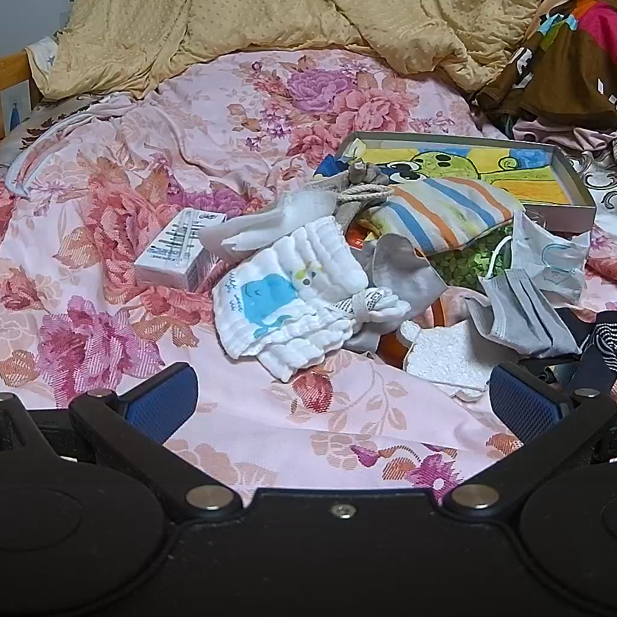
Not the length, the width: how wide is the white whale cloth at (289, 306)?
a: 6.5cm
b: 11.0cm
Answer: b
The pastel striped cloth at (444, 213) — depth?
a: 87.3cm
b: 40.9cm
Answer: b
